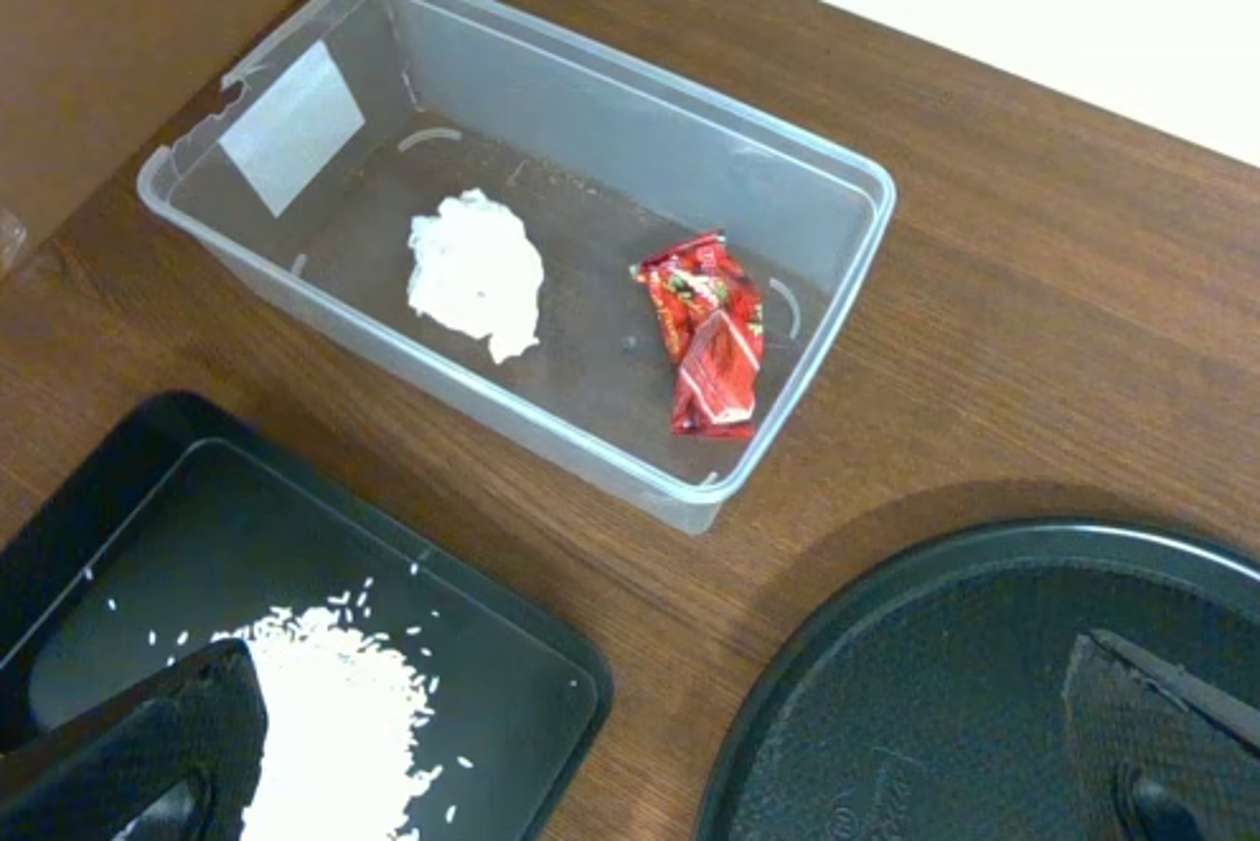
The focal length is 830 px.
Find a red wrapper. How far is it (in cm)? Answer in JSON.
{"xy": [699, 285], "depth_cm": 42.9}
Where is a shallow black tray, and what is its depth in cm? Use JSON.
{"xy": [191, 529], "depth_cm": 40.1}
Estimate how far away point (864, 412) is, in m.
0.436
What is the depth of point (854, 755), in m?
0.359
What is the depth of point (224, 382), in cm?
44.3
